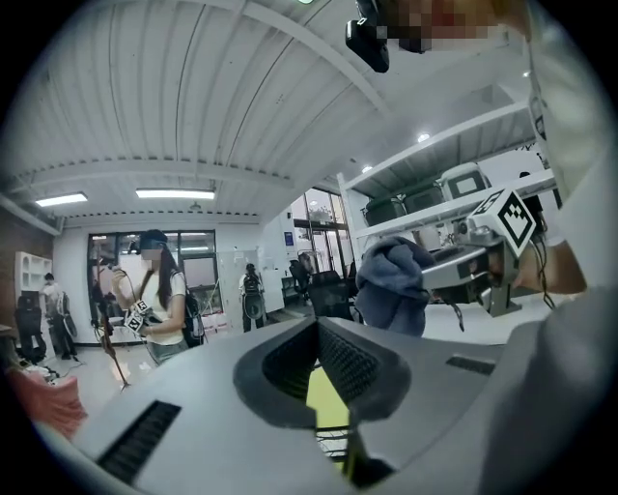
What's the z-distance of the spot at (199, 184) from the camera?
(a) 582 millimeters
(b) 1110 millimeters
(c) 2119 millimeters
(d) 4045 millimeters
c
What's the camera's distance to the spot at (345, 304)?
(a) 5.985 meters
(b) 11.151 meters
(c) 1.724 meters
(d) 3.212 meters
c
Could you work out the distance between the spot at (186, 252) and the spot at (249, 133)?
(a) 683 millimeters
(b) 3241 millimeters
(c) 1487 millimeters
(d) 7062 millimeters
b
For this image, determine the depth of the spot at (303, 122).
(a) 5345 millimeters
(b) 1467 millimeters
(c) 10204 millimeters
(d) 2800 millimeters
b
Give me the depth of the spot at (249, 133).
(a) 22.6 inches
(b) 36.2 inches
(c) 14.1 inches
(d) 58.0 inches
d
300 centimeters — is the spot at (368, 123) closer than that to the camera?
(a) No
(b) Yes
b
